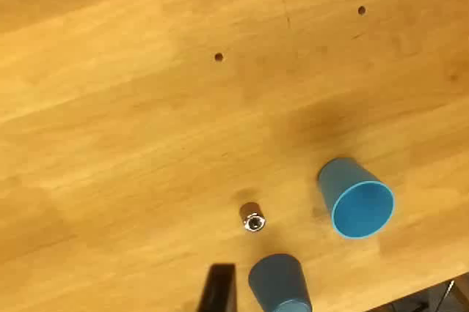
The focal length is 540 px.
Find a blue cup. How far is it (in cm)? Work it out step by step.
Pixel: (360, 197)
Edge pixels: (344, 158), (371, 234)
Span in pixels = √((371 - 344)² + (234 - 158)²) = 81 px
Physical span ≈ 9.9 cm
Depth = focal length · physical span / span in pixels = 540 · 9.9 / 81 = 66.0 cm
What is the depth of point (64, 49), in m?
0.515
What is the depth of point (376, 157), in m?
0.676
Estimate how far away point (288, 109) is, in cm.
60.8
